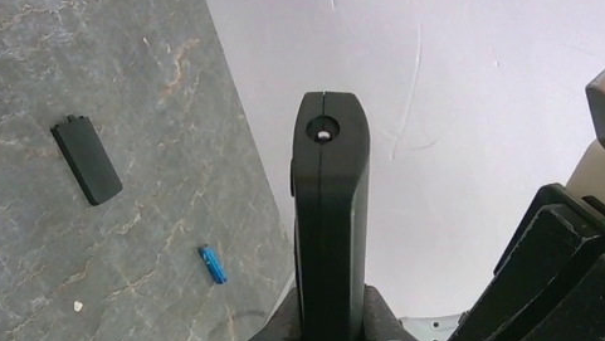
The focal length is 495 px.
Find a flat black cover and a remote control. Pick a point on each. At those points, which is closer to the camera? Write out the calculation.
Flat black cover: at (87, 160), depth ≈ 33.2 cm
Remote control: at (331, 223), depth ≈ 8.2 cm
Comparison: 8.2 < 33.2
Closer to the camera: remote control
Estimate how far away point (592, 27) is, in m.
0.67
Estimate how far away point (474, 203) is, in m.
0.77
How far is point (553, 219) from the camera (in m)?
0.17
